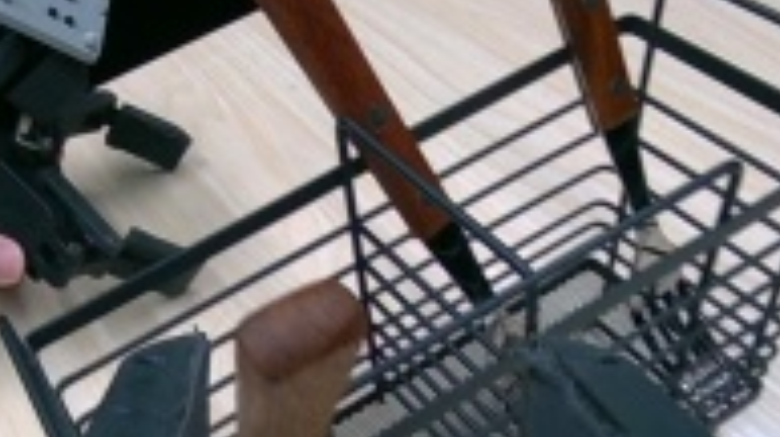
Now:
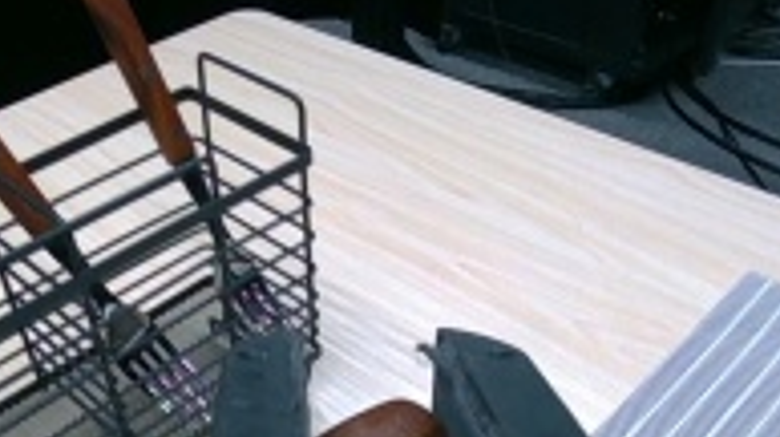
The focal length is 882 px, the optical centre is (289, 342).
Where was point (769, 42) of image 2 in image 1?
out of view
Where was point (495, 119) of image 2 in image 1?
out of view
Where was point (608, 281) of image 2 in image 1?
out of view
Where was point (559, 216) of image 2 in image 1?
out of view
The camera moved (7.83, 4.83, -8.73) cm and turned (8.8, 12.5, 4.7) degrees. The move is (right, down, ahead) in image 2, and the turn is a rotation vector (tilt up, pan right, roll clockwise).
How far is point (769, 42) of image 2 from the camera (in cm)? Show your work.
Same point in image 1: out of view, so can't triangulate
Estimated depth ≈ 196.6 cm
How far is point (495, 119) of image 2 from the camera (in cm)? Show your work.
Same point in image 1: out of view, so can't triangulate
Estimated depth ≈ 59.6 cm
